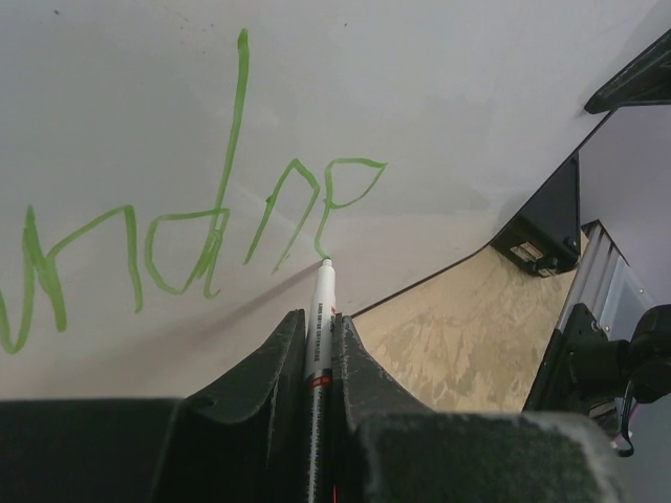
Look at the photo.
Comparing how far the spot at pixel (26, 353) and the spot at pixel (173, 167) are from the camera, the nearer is the spot at pixel (173, 167).
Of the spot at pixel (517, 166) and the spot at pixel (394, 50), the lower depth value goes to the spot at pixel (394, 50).
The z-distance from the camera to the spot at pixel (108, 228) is 10.0 cm.
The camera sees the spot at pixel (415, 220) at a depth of 22.1 cm.
